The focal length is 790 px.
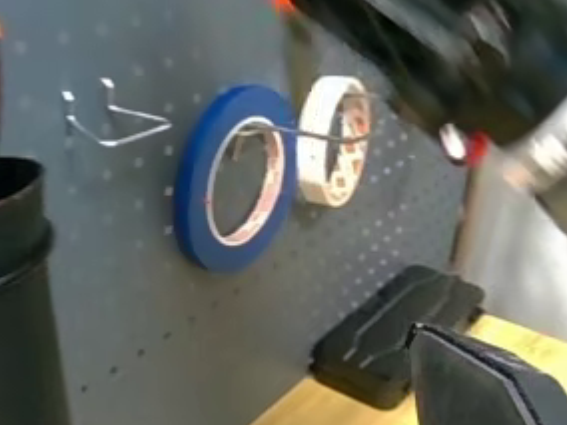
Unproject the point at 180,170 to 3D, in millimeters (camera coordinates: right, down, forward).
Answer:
(-53, -21, 410)

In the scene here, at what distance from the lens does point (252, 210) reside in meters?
0.47

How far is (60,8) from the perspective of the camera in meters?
0.33

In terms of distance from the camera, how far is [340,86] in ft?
1.74

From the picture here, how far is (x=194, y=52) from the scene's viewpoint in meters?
0.41

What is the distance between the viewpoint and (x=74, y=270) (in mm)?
362

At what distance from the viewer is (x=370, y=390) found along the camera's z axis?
0.62 m

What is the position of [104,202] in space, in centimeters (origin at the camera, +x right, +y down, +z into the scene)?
(-8.4, -0.5, 37.0)

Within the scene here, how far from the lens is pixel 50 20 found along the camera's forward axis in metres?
0.33

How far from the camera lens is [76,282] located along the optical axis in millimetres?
363

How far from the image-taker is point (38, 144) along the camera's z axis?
1.087 ft

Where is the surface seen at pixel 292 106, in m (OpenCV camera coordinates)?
(0.004, -0.062, 0.486)
